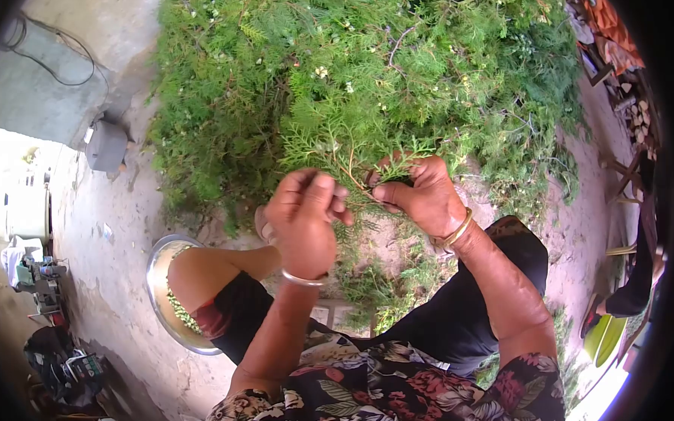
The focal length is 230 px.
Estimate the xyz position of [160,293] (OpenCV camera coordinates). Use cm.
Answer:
(-72.0, 35.9, 70.7)

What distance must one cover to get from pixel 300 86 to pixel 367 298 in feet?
2.08

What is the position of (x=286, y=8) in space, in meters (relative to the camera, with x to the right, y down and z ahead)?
(-0.104, -0.461, 0.370)

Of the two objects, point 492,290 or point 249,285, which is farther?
point 249,285

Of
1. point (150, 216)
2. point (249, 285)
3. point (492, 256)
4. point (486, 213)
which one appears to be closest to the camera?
point (492, 256)

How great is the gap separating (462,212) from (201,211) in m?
0.91

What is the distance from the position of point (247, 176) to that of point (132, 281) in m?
0.97

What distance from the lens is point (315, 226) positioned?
0.23 m

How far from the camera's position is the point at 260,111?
0.59m

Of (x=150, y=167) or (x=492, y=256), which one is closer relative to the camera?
(x=492, y=256)

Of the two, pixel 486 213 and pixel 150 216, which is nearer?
pixel 486 213

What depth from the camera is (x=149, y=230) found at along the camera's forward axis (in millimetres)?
863

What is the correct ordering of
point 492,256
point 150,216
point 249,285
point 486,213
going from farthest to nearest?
point 150,216 → point 486,213 → point 249,285 → point 492,256

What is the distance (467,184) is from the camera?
676 millimetres

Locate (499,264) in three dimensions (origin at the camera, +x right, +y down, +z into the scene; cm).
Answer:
(18.4, 6.2, 21.0)

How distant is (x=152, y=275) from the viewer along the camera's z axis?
27.42 inches

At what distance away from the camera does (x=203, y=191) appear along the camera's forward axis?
0.69m

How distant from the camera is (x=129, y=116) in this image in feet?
3.01

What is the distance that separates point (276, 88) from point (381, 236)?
527 mm

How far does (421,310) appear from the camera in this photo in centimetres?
41.4

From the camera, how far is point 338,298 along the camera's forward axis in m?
0.73

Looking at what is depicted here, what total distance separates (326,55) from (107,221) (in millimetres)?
1612

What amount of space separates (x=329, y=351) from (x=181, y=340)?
70.3 centimetres
